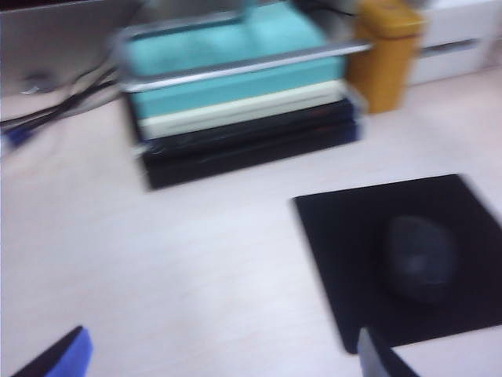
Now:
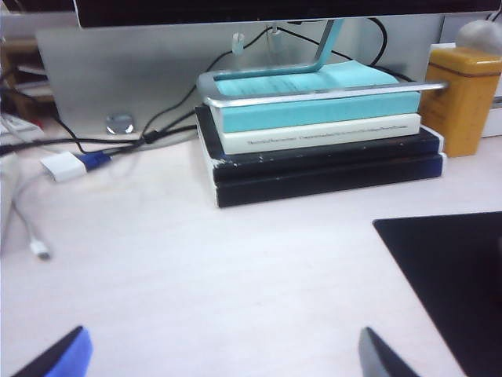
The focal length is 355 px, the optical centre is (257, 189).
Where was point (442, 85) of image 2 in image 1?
[365, 47]
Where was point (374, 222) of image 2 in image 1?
[289, 201]
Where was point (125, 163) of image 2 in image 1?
[50, 137]
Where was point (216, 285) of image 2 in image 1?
[147, 278]
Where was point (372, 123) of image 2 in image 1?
[293, 96]
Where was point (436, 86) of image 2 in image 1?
[359, 48]
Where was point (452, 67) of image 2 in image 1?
[375, 28]
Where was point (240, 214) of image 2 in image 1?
[169, 196]
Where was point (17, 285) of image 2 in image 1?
out of view
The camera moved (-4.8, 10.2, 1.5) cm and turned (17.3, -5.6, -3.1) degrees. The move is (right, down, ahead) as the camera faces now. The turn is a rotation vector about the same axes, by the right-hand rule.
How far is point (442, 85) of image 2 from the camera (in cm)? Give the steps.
Same point in image 1: (365, 47)
Lens distortion: small
Without the rotation = (365, 47) rotated by (-17.3, 5.6, 3.1) degrees = (400, 165)
Shift in y = 165 - 85 = 80 px
Pixels from centre = 165 - 189 = -24 px
Depth = (focal length * move down - pixels from centre * move ahead) / shift = (355 * 10.2 - (-24) * 1.5) / 80 = (3621 - (-36)) / 80 = 3657 / 80 = 45.7 cm
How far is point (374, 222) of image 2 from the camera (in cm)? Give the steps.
Same point in image 1: (289, 201)
Lens distortion: small
Without the rotation = (289, 201) rotated by (-17.3, 5.6, 3.1) degrees = (324, 317)
Shift in y = 317 - 222 = 95 px
Pixels from centre = 317 - 189 = 128 px
Depth = (focal length * move down - pixels from centre * move ahead) / shift = (355 * 10.2 - 128 * 1.5) / 95 = (3621 - 192) / 95 = 3429 / 95 = 36.1 cm
